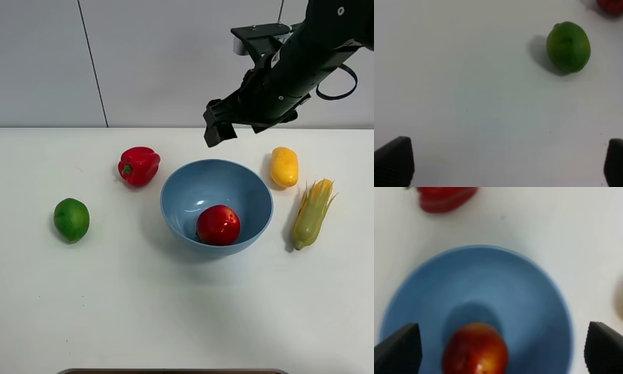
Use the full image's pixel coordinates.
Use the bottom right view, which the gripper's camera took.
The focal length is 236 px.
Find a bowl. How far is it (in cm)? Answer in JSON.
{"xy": [537, 292], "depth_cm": 28.1}
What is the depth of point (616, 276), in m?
0.32
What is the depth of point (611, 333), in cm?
10.2
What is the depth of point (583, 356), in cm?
11.7
